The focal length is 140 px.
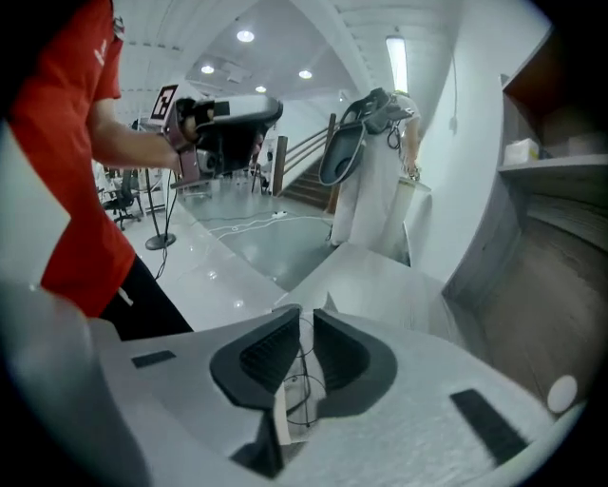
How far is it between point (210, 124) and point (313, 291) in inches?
11.74

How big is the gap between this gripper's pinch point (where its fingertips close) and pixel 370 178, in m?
0.95

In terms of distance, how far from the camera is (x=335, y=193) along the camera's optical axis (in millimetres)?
2351

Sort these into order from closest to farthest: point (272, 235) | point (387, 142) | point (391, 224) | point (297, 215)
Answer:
1. point (387, 142)
2. point (391, 224)
3. point (272, 235)
4. point (297, 215)

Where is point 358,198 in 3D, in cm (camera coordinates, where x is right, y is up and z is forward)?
(38.1, 29.0, 94.7)

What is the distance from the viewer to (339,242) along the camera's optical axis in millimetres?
1292

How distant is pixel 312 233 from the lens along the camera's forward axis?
5.528 feet

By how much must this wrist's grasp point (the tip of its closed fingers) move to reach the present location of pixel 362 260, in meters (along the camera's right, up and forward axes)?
(0.166, -0.003, 0.266)

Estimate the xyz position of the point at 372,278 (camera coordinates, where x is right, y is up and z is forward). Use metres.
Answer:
(0.162, -0.091, 0.313)

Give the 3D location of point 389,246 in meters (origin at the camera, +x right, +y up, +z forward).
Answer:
(0.731, -0.061, 1.114)

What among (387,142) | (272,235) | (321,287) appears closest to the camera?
(321,287)

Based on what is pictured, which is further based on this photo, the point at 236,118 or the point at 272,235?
the point at 272,235

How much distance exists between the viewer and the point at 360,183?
90.5cm

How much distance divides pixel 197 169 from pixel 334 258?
33.5 centimetres

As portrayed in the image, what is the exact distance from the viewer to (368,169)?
812 mm

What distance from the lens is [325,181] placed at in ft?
2.81

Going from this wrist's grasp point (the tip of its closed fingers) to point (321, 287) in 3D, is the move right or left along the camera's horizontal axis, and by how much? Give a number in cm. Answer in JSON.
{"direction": "right", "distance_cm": 4.1}

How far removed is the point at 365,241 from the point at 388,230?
0.21 metres

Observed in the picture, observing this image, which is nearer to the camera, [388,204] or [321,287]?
[321,287]

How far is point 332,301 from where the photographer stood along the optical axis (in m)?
0.24

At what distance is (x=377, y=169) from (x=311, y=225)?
1.17 metres

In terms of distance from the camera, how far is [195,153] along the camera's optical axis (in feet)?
0.45

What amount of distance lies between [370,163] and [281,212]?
61.54 inches

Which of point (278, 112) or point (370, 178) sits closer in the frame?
point (278, 112)

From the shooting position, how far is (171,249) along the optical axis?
130.3 cm

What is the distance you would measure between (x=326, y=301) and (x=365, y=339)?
7.66 inches
